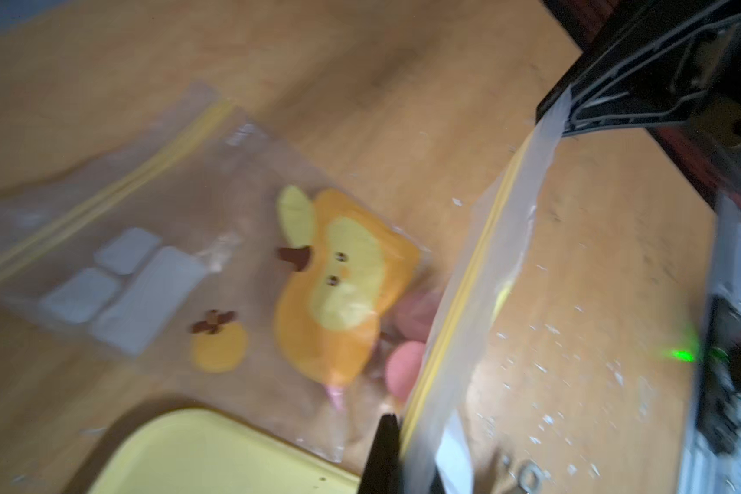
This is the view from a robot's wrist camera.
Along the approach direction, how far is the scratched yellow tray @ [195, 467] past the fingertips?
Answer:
About 4.4 centimetres.
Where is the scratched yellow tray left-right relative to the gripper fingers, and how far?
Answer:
Left by 12.2 centimetres.
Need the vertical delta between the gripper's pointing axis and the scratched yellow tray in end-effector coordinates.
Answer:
Down by 9.6 centimetres.
